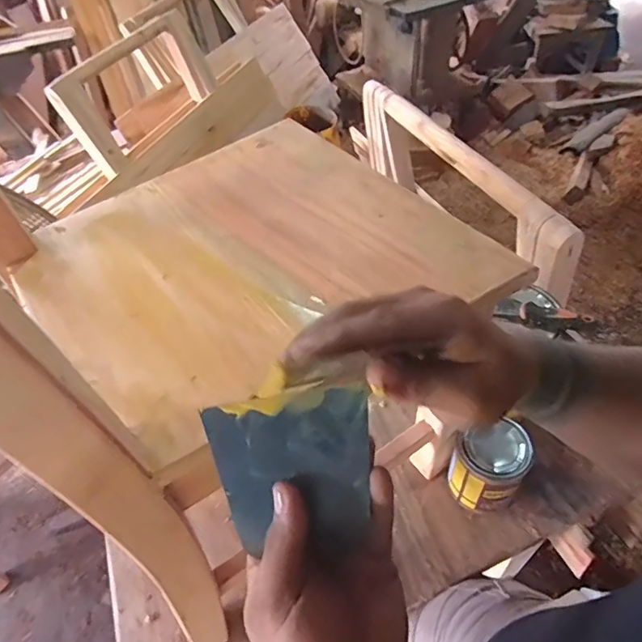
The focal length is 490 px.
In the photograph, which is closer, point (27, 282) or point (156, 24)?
point (27, 282)

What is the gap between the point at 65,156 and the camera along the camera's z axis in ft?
6.920

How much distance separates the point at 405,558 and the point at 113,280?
550mm

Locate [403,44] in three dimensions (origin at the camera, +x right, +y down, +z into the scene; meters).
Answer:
(0.427, -1.428, 2.509)

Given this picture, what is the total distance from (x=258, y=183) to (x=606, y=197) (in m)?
2.172

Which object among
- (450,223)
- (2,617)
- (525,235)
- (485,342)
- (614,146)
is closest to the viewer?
(485,342)

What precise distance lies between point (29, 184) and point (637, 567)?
245.8 cm

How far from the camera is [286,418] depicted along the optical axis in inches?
11.85

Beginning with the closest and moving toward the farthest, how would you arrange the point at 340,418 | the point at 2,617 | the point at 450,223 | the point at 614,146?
the point at 340,418 < the point at 450,223 < the point at 2,617 < the point at 614,146

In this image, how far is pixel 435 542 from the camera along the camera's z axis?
2.393 feet

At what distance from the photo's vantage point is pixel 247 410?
0.999 feet

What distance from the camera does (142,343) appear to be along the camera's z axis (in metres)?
0.447

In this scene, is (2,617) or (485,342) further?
(2,617)

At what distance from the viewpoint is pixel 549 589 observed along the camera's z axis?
1.303 m

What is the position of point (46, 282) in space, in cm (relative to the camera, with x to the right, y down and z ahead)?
(-29.1, -4.0, 51.5)

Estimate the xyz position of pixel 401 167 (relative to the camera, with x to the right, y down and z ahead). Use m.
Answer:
(0.217, -0.410, 1.299)

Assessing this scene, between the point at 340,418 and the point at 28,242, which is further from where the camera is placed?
the point at 28,242

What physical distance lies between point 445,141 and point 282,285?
64.4 cm

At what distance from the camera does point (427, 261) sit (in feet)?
1.585

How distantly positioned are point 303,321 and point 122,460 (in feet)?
0.630

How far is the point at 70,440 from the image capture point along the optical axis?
11.35 inches

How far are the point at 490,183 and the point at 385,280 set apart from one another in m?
0.513

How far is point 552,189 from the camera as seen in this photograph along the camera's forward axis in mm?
2221
